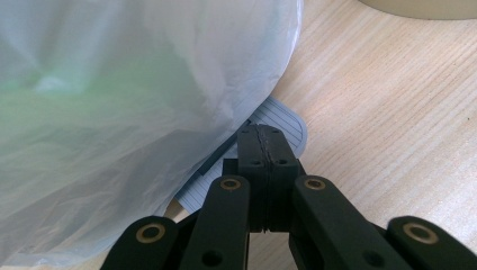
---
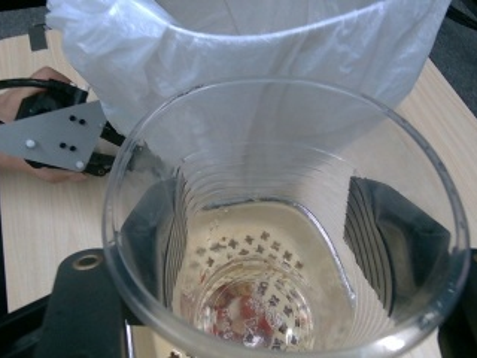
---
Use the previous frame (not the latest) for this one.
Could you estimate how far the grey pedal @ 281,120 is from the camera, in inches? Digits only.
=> 4.9
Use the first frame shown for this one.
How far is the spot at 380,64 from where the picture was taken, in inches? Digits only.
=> 5.0
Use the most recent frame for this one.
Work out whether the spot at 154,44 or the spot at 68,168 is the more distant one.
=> spot at 68,168
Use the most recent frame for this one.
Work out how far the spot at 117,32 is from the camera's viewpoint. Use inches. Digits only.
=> 6.2
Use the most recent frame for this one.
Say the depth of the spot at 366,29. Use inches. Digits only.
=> 6.1
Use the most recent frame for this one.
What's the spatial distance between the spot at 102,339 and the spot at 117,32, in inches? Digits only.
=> 5.8
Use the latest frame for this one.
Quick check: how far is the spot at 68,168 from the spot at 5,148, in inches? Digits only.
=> 1.8
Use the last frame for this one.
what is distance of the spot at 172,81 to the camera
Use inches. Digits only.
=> 6.4
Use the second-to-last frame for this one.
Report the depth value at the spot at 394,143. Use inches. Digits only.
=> 4.3
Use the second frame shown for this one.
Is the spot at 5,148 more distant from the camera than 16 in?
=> no
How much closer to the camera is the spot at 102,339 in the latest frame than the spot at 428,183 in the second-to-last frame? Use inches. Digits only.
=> 1.9
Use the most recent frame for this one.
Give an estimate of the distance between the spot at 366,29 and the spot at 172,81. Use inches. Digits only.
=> 3.8
